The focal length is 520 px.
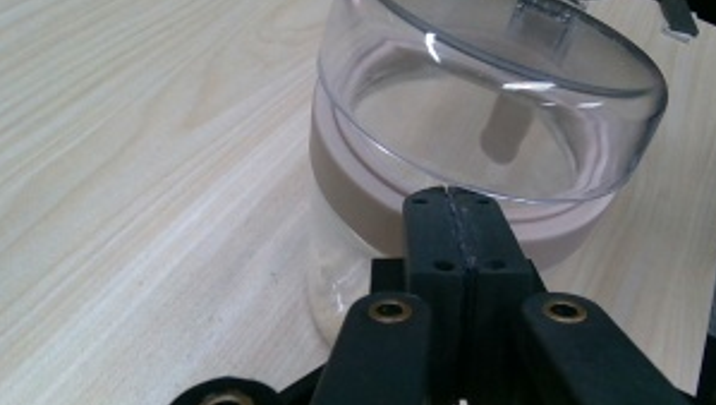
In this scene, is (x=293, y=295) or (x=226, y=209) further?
(x=226, y=209)

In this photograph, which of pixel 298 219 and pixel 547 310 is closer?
pixel 547 310

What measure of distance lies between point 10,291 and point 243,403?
0.169m

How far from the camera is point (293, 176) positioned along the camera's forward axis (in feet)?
0.780

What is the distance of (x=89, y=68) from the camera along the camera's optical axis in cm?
26.9

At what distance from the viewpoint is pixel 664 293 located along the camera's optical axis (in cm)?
21.3

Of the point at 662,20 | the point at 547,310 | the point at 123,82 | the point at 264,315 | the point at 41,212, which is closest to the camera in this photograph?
the point at 547,310

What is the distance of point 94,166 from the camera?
23.1 cm

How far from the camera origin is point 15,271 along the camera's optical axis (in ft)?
0.650

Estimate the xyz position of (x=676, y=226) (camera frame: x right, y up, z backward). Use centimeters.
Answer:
(15.6, -1.1, -23.8)

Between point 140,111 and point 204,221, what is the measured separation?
7.2 cm

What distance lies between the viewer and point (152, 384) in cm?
17.6

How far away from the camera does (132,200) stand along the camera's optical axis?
22.2cm

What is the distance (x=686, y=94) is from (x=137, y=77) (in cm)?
31.2

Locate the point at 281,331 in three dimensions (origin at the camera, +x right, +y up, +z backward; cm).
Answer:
(-2.7, -4.7, -19.1)

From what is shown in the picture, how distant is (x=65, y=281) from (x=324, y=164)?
13.4 centimetres

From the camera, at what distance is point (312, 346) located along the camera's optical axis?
18.8cm

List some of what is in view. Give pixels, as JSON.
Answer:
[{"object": "jar", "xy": [468, 149]}]
